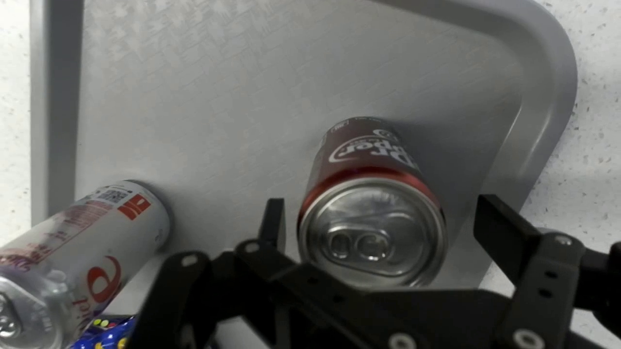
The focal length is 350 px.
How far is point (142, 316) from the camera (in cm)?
8.3
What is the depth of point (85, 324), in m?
0.17
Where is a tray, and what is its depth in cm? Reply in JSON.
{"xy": [218, 121], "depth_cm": 22.7}
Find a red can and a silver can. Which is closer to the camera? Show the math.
Red can: pixel (371, 201), depth ≈ 12.7 cm
Silver can: pixel (92, 242), depth ≈ 18.4 cm
Comparison: 12.7 < 18.4
Closer: red can
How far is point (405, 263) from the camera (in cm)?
13.2
